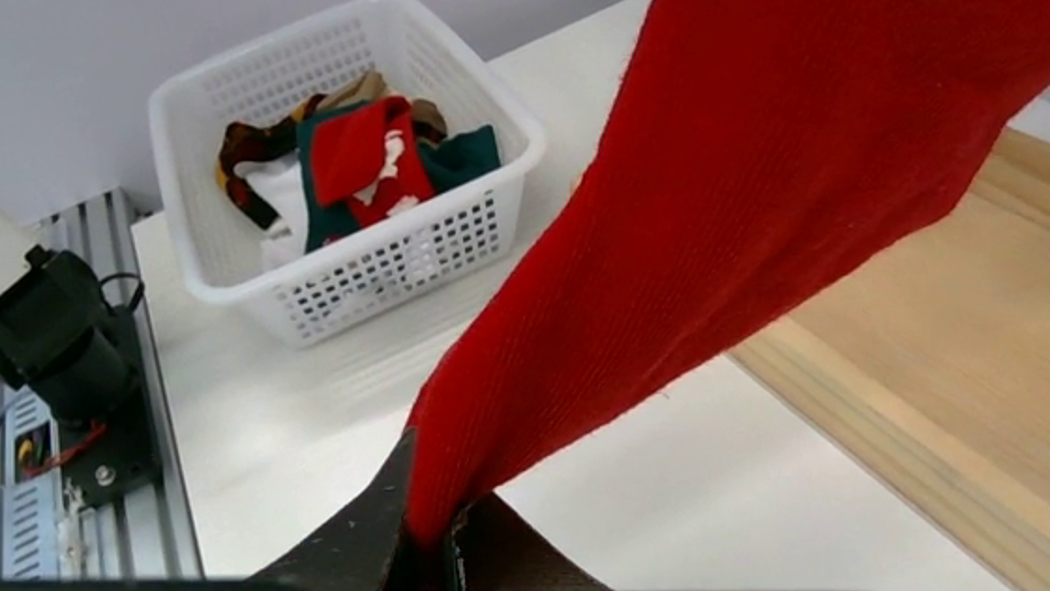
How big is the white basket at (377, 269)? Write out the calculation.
Physical span ≈ 26.6 cm
Opposite edges: (172, 242), (508, 89)
Apparent span = sqrt((508 - 172)^2 + (242 - 89)^2) = 369 px
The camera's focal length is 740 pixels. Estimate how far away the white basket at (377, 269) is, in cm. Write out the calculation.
Distance from the camera = focal length * physical span / apparent span = 740 * 26.6 / 369 = 53.3 cm
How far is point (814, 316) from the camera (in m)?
0.473
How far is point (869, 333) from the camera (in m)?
0.455
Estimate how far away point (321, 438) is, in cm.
50.5
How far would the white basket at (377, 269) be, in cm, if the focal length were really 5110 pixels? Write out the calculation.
Distance from the camera = focal length * physical span / apparent span = 5110 * 26.6 / 369 = 368.4 cm
